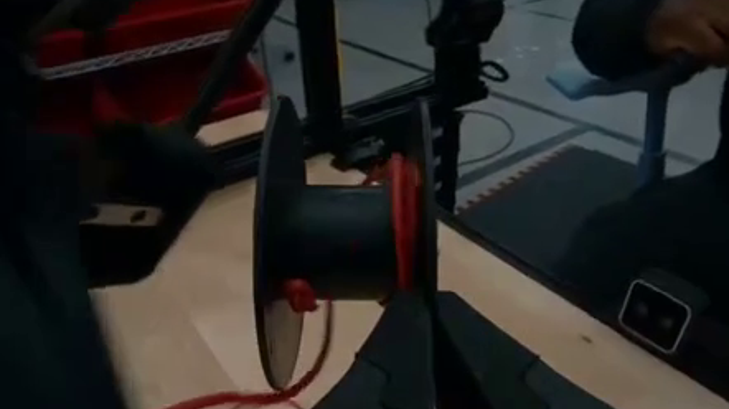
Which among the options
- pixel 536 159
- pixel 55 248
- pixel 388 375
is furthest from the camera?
pixel 536 159

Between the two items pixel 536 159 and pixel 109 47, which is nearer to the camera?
pixel 109 47

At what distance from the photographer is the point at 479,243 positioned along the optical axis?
49.7 cm

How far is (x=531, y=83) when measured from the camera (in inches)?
124.73

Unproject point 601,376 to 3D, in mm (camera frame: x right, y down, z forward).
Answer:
(164, 120, 358)

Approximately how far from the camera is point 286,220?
0.124 metres

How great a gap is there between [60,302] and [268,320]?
4.5 cm

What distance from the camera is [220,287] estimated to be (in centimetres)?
46.2

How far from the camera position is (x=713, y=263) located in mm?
614

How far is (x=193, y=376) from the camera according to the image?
1.242 feet

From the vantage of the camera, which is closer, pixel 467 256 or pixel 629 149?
pixel 467 256

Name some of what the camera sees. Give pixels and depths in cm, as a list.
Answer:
- table (236, 406): 35.5 cm
- small black spool (335, 244): 12.2 cm

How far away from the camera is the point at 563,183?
6.682ft

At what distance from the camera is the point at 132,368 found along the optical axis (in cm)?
38.9

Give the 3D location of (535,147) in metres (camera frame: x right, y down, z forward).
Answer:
(0.774, -0.257, 2.398)

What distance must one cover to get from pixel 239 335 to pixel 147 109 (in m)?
1.719

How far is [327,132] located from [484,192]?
147.9 cm

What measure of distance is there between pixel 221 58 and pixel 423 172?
494 millimetres
